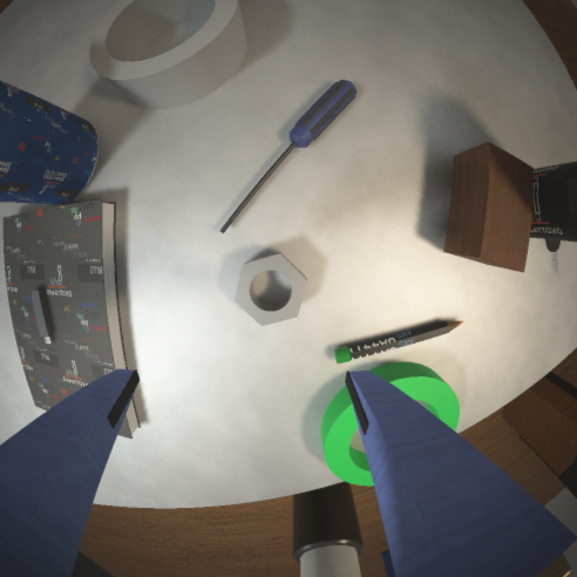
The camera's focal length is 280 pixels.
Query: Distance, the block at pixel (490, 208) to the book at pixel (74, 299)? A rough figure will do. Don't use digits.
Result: twenty-nine centimetres
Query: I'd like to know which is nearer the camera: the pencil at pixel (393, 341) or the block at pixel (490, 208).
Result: the block
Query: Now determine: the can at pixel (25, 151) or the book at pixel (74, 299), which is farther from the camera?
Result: the book
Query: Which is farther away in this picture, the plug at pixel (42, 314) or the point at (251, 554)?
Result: the point at (251, 554)
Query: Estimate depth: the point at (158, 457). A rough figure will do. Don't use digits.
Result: twenty-one centimetres
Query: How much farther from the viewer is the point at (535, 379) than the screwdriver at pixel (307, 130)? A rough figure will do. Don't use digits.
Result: six centimetres
